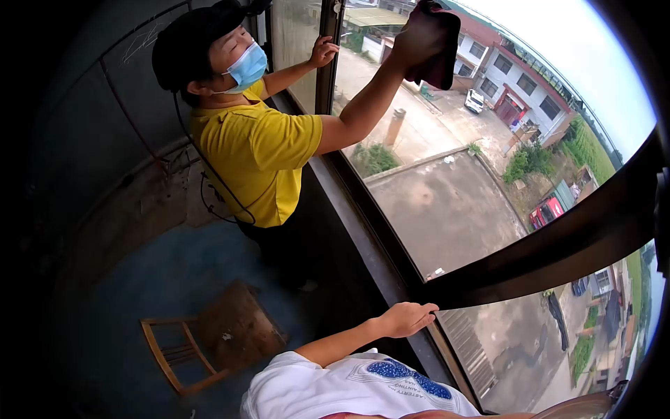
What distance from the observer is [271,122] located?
0.37m

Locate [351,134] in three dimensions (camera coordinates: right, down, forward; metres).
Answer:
(0.016, -0.183, 0.423)

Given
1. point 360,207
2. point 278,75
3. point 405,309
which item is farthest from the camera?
point 360,207

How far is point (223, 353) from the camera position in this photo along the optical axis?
0.79 meters

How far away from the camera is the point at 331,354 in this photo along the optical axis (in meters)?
0.37

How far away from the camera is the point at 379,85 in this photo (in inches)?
14.96

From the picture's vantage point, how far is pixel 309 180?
1.10 metres

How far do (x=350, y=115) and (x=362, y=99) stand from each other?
1.73 inches

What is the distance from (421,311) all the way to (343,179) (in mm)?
647

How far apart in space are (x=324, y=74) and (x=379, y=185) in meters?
5.64

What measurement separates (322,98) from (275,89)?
0.668 feet

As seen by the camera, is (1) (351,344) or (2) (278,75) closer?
(1) (351,344)

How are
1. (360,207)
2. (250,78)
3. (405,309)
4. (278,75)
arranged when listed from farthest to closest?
(360,207), (278,75), (405,309), (250,78)

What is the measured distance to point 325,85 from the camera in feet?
2.35

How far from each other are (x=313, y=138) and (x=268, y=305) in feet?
4.33

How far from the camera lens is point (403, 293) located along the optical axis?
2.497 ft

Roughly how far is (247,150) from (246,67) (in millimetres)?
170

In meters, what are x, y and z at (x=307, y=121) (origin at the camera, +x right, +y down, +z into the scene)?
(-0.075, -0.205, 0.397)

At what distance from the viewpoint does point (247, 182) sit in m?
0.47

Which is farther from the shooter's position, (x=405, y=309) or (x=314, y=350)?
(x=405, y=309)

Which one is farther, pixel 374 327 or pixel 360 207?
pixel 360 207

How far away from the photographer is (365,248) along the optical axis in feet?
2.72

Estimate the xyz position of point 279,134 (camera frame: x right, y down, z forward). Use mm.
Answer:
(-124, -169, 375)
